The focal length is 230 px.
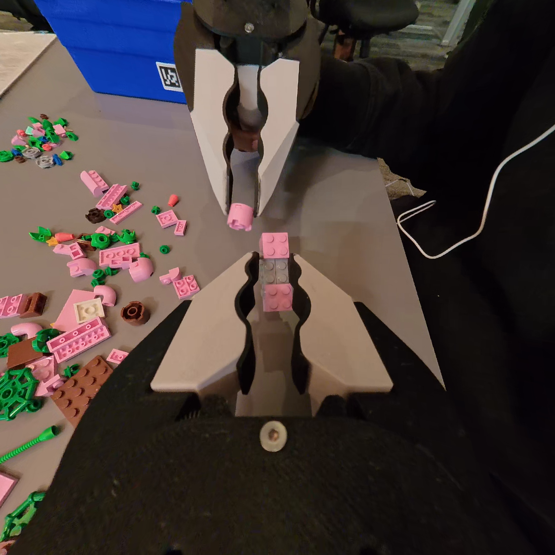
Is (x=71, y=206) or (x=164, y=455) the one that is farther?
(x=71, y=206)

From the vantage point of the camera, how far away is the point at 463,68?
0.227m

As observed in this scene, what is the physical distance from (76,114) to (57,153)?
0.283ft

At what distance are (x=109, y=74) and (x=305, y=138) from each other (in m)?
0.282

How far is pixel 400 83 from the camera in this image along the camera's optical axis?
0.841ft

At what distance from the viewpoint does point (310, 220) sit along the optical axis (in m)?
0.237

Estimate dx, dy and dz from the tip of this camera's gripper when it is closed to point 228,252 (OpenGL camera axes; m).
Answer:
(-0.044, 0.008, -0.058)

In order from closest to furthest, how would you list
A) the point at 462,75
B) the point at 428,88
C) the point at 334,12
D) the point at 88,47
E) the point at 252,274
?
the point at 252,274 → the point at 462,75 → the point at 428,88 → the point at 88,47 → the point at 334,12

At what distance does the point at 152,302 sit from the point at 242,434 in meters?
0.161

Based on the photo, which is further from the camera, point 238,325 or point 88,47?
point 88,47

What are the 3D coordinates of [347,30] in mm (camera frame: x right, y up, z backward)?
(437, 1552, -1464)

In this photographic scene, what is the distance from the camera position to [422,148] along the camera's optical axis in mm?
284

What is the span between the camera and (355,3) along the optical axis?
1.381 meters

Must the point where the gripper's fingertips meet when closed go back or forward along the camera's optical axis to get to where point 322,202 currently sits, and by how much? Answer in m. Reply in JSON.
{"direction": "forward", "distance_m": 0.099}

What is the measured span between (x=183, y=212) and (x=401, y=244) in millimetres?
219

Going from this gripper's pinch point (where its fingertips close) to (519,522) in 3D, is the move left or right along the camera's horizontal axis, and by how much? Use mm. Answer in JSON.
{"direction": "right", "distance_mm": 132}

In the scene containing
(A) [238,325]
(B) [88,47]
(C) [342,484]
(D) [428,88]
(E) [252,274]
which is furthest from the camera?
(B) [88,47]

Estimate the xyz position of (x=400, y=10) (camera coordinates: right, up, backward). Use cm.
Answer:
(73.5, 159.6, -139.4)

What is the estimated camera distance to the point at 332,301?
94mm

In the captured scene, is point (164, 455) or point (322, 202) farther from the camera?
point (322, 202)

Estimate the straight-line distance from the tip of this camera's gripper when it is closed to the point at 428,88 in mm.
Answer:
287

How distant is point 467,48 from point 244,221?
285 millimetres

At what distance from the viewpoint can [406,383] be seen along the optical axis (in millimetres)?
65

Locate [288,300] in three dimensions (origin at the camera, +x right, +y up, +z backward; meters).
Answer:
(0.006, -0.014, -0.138)

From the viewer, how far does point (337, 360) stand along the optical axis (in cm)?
7.1

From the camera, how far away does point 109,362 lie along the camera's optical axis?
15.9 cm

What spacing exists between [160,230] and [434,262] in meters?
0.253
